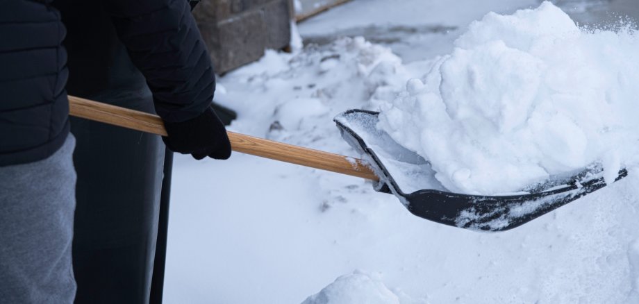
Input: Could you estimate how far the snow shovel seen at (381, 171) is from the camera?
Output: 1.72 metres
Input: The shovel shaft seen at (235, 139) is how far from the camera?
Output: 1.72 metres
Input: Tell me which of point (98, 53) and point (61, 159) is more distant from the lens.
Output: point (98, 53)
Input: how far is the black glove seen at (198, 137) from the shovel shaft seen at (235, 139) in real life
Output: 0.08 metres
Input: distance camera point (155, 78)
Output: 1.58 metres
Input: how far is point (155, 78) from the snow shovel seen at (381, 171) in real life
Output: 0.42 metres
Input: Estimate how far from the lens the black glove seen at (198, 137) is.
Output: 1.66 metres
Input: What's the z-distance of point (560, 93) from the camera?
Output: 1.70 metres
